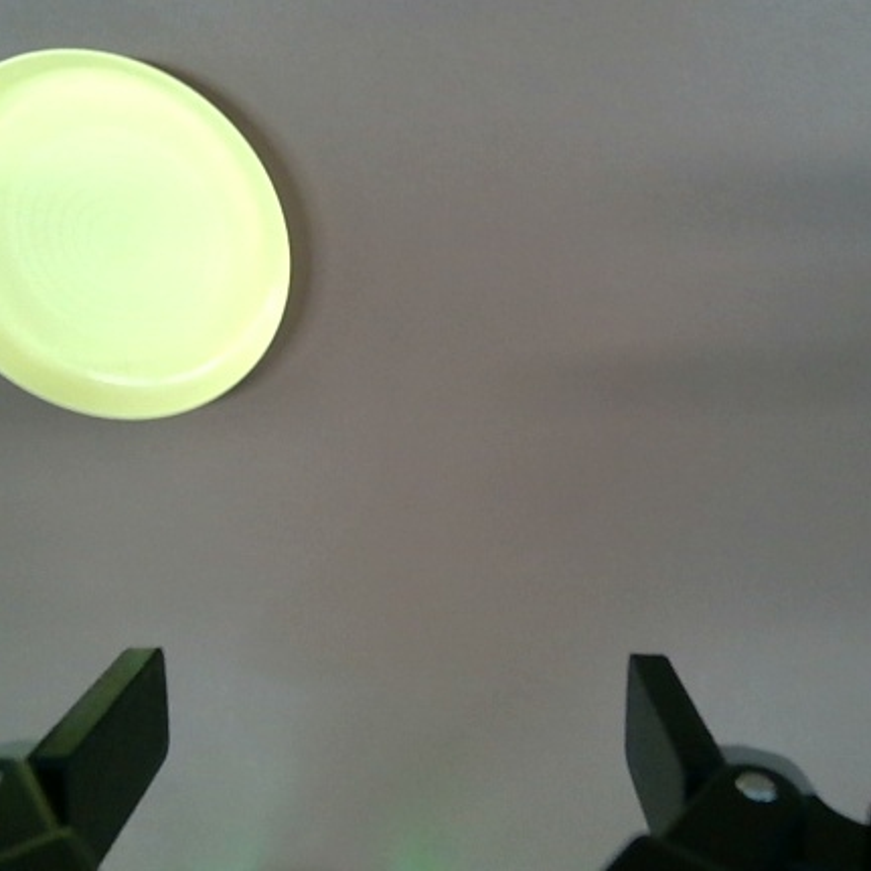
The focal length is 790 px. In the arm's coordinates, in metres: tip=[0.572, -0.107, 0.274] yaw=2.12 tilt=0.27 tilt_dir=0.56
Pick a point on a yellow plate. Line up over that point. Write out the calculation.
Yellow plate: pixel (98, 223)
Going straight down, the gripper lands at: (429, 304)
Error right in the image ≈ -0.167 m
Error up in the image ≈ 0.046 m
Image right, in the arm's axes = (cos(yaw), sin(yaw)) = (cos(2.12), sin(2.12)) = (-0.522, 0.853)
Image up, in the arm's axes = (-sin(yaw), cos(yaw)) = (-0.853, -0.522)
Move = error right × image right + error up × image up = -0.167 × (-0.522, 0.853) + 0.046 × (-0.853, -0.522) = (0.048, -0.166) m
Goal = tip + move = (0.572, -0.107) + (0.048, -0.166) = (0.620, -0.273) m
Distance to move = √(0.048² + (-0.166)²) = 0.173 m
Lined up before the move (within 0.02 m)? 0.173 ≥ 0.02, so no
